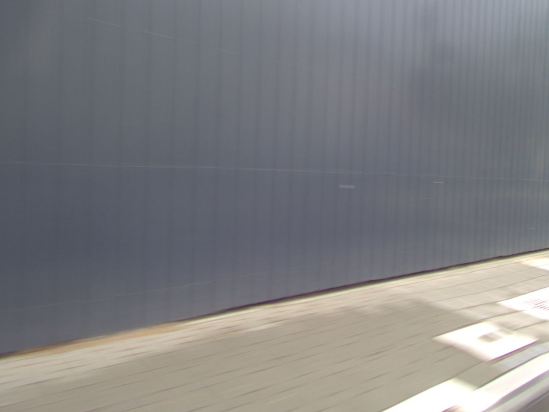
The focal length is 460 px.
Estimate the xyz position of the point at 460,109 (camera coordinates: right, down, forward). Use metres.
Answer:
(2.59, -1.28, 6.15)

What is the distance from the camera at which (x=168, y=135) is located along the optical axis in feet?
12.5

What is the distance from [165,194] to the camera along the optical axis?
3859 mm

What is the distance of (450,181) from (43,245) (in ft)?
16.1

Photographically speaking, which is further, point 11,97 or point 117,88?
point 117,88

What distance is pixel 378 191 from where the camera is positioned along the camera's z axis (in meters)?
5.32

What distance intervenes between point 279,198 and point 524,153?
16.5 ft

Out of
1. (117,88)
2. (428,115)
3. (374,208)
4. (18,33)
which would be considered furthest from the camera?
(428,115)

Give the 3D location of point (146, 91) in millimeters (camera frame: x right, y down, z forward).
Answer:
(-991, -869, 3679)

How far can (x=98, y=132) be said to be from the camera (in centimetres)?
353

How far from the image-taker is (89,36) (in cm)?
339

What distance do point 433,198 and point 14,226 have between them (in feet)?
15.4

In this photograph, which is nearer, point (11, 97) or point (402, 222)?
point (11, 97)

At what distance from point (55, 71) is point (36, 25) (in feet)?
1.01

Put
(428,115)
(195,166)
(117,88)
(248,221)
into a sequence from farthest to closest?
(428,115), (248,221), (195,166), (117,88)

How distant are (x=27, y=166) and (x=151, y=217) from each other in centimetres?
93

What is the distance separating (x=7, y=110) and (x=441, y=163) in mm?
4869

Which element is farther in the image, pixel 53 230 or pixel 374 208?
pixel 374 208

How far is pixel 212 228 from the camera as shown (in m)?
4.10

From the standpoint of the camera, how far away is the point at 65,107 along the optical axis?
3375 millimetres

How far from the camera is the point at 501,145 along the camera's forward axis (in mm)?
6855

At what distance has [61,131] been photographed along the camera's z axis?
338cm

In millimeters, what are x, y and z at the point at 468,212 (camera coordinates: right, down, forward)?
(2814, 101, 6465)
